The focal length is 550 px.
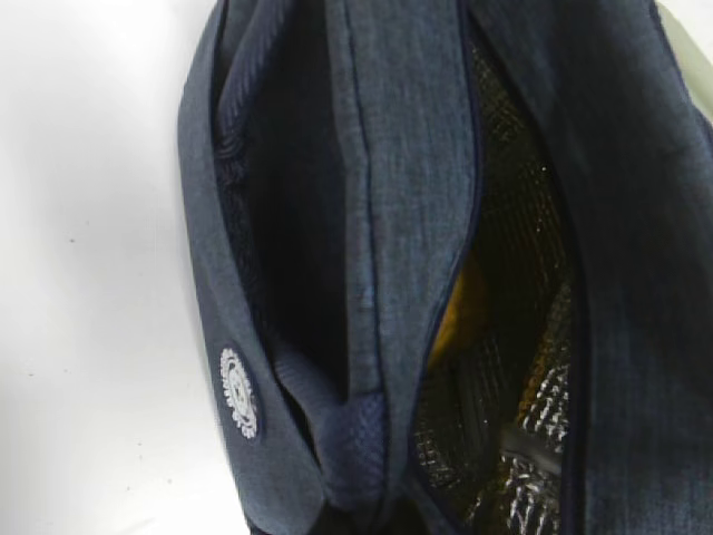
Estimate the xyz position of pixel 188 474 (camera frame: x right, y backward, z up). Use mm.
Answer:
(-76, -251, -102)

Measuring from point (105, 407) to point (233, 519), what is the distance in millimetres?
77

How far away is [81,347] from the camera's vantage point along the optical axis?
0.837ft

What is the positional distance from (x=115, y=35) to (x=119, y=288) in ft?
0.44

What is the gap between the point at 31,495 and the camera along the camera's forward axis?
239mm

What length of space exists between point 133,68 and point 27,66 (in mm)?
50

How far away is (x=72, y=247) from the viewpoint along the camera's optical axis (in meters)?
0.26

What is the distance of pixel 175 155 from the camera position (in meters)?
0.28

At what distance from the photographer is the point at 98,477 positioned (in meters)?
0.24

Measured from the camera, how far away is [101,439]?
248 millimetres

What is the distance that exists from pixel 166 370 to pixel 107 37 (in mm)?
176

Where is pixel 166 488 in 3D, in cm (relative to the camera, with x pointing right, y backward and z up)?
(-8.5, -24.8, -10.7)

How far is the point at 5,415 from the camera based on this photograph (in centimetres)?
24.4

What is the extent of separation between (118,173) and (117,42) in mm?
72

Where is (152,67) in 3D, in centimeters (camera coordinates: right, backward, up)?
(-10.7, -29.0, 9.6)

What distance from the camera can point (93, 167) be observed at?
10.78 inches

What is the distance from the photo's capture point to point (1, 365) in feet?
0.81

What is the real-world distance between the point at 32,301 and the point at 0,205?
0.05 m
